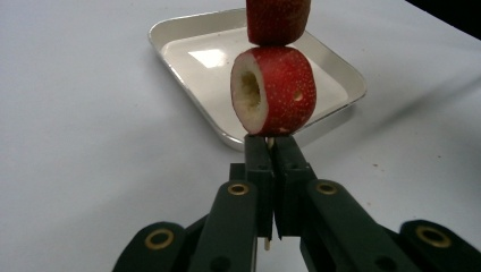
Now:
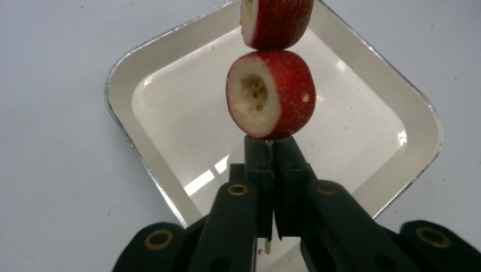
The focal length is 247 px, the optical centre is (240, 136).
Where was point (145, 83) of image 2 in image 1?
[170, 45]
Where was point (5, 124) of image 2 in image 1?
[67, 52]
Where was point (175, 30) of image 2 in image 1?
[197, 15]
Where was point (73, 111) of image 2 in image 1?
[116, 53]
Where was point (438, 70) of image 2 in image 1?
[369, 70]
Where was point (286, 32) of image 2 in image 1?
on the gripper
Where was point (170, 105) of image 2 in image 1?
[186, 58]
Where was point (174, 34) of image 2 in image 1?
[195, 18]
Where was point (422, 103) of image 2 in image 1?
[356, 73]
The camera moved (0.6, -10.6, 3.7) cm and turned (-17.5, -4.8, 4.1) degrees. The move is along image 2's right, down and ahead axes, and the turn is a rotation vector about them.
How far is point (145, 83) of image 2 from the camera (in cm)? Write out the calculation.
In image 1: (170, 45)
Lens distortion: small
Without the rotation = (170, 45) rotated by (17.5, 4.8, -4.1) degrees = (171, -45)
Parallax in y = -45 - 83 = -128 px
Pixels from centre = -45 - 136 = -181 px
Depth = (focal length * move down - pixels from centre * move ahead) / parallax = (247 * (-10.6) - (-181) * 3.7) / (-128) = (-2618.2 - (-669.7)) / (-128) = -1948.5 / (-128) = 15.2 cm
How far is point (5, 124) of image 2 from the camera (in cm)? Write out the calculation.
In image 1: (67, 52)
Lens distortion: small
Without the rotation = (67, 52) rotated by (17.5, 4.8, -4.1) degrees = (64, -22)
Parallax in y = -22 - 124 = -146 px
Pixels from centre = -22 - 136 = -158 px
Depth = (focal length * move down - pixels from centre * move ahead) / parallax = (247 * (-10.6) - (-158) * 3.7) / (-146) = (-2618.2 - (-584.6)) / (-146) = -2033.6 / (-146) = 13.9 cm
